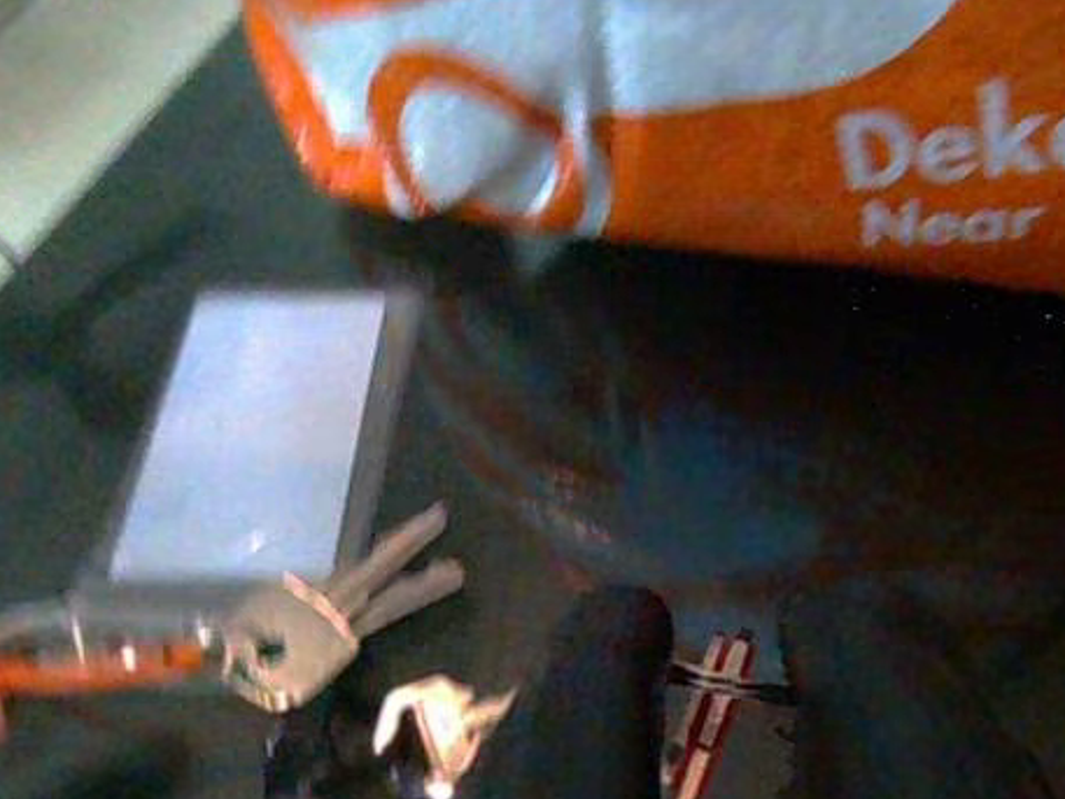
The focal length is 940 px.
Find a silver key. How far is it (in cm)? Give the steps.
Position in the image: (292, 637)
Edge pixels: (231, 684), (445, 526)
Apparent size = sqrt((445 - 231)**2 + (684 - 526)**2) = 266 px
Actual size ~ 5.4 cm
Distance from the camera = focal length * actual size / apparent size = 940 * 5.4 / 266 = 19.1 cm
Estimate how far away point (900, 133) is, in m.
0.175
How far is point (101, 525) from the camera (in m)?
0.216
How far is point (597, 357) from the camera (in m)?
0.231
